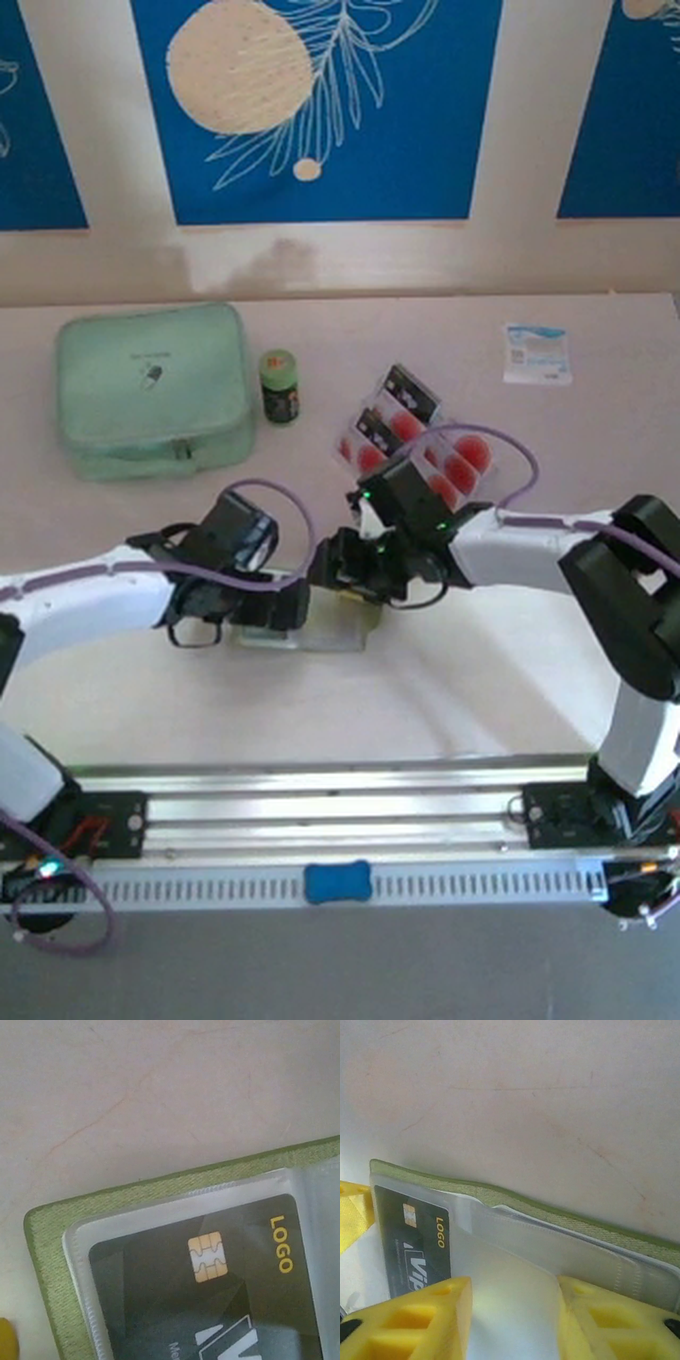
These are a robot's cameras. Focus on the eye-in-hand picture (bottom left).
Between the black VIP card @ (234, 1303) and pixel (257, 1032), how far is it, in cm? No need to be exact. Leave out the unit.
8

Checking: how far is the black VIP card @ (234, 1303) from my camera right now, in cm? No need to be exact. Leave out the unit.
9

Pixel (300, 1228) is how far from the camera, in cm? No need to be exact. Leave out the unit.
9

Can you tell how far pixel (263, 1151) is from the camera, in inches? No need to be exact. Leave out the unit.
4

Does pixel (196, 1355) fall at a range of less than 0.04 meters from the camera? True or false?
False.

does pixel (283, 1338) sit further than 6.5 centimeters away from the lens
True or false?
True.

